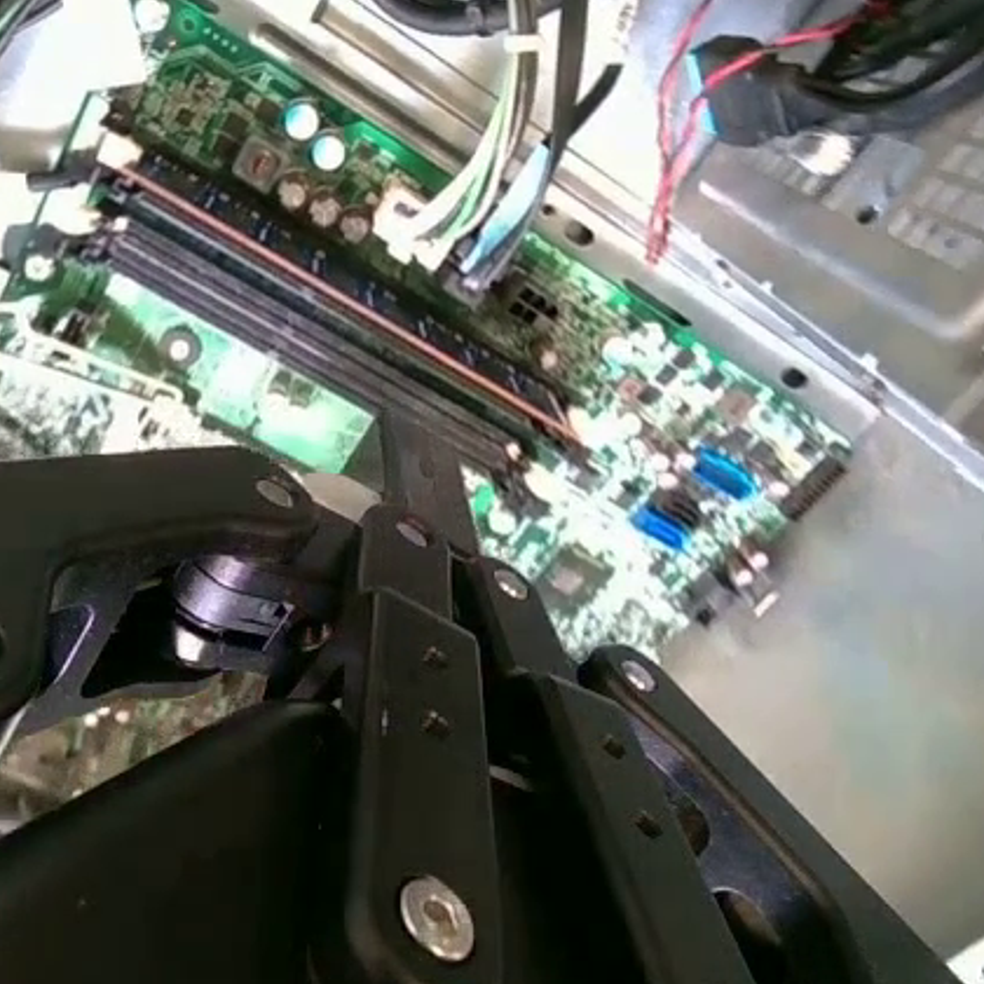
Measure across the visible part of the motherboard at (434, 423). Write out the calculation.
True size: about 23.6 cm
Edge pixels: (76, 234), (772, 601)
Size in the image = sqrt((772 - 76)^2 + (601 - 234)^2) = 787 px
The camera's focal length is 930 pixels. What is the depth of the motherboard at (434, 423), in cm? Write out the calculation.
Depth = focal length * true size / size in the image = 930 * 23.6 / 787 = 27.9 cm
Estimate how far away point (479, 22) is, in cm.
21.9
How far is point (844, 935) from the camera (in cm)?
8.6
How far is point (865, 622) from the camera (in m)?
0.260
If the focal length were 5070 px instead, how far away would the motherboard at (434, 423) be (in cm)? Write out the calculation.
Depth = focal length * true size / size in the image = 5070 * 23.6 / 787 = 152.0 cm
